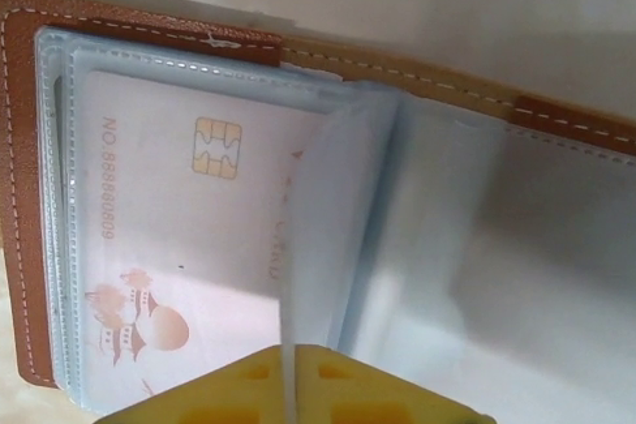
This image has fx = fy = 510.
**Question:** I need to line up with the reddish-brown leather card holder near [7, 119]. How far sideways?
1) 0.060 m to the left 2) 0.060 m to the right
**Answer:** 1)

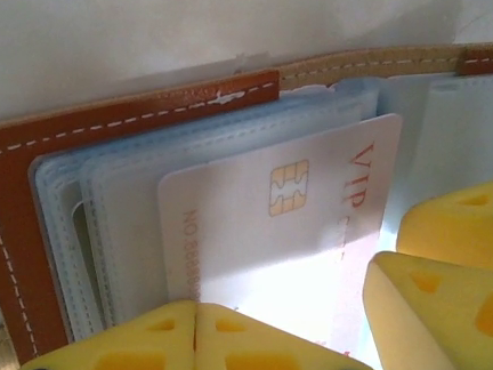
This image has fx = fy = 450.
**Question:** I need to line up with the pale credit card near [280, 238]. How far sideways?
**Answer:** 0.017 m to the right

